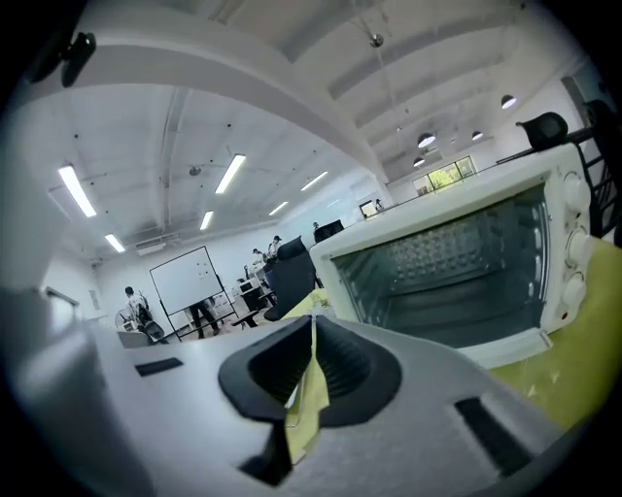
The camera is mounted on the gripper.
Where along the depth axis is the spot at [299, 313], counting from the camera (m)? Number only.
0.65
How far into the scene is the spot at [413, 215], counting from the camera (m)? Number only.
0.15
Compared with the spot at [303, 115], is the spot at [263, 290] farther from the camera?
yes
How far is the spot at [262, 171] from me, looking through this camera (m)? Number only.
4.03
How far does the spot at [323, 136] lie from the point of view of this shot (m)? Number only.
1.66
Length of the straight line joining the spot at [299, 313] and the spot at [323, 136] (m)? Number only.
2.02
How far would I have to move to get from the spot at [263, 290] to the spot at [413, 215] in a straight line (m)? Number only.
3.79
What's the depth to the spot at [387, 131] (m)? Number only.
3.53
